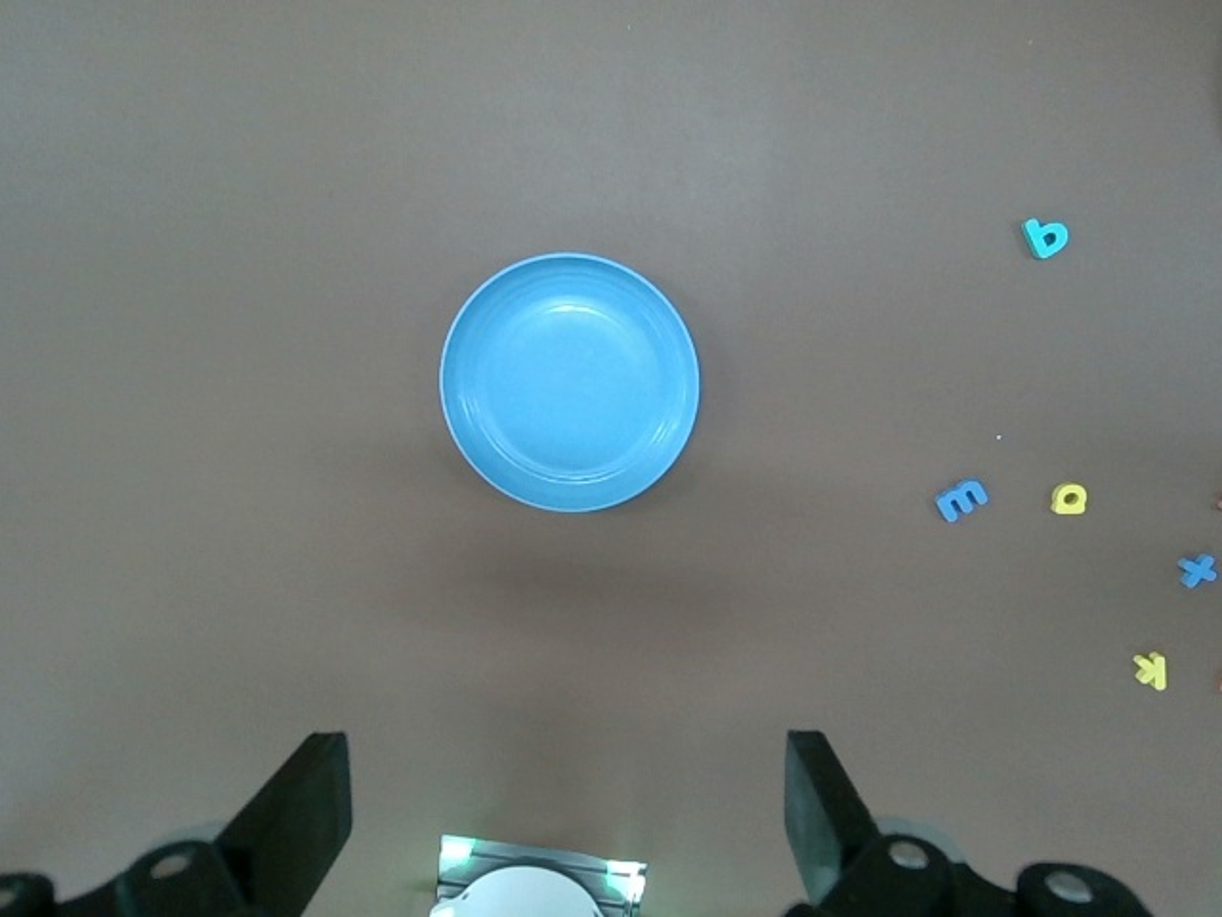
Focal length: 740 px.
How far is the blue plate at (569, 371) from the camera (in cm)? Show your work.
Actual size: about 19.6 cm
Opposite edges: (440, 382), (697, 382)
Size in pixels = 697 - 440 = 257 px
Distance = focal length * actual size / size in pixels = 740 * 19.6 / 257 = 56.4 cm
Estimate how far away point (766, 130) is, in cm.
53.9
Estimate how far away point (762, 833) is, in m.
0.680
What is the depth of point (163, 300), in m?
0.576
